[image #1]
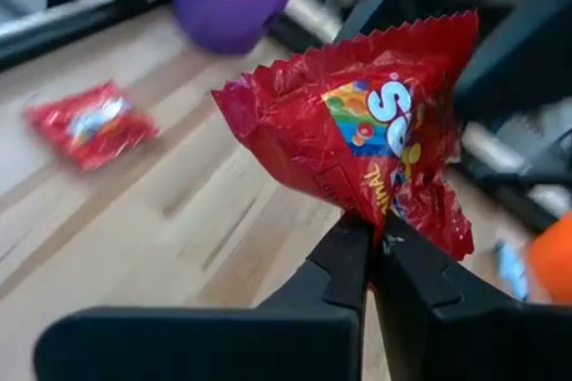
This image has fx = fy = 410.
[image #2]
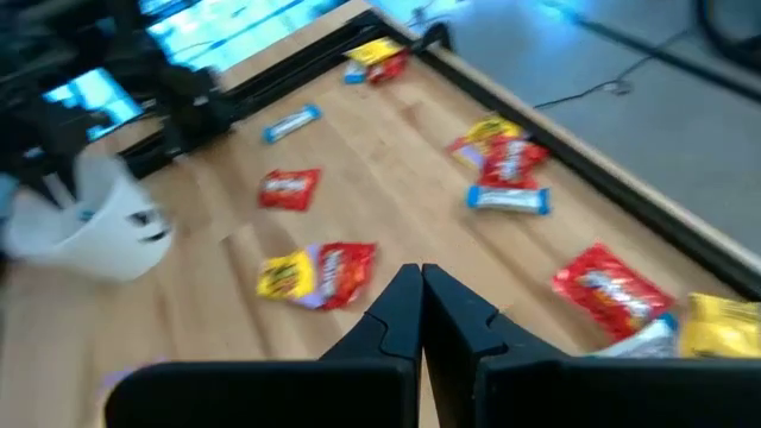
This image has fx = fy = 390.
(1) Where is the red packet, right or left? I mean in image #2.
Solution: right
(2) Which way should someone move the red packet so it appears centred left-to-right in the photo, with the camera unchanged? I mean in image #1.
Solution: right
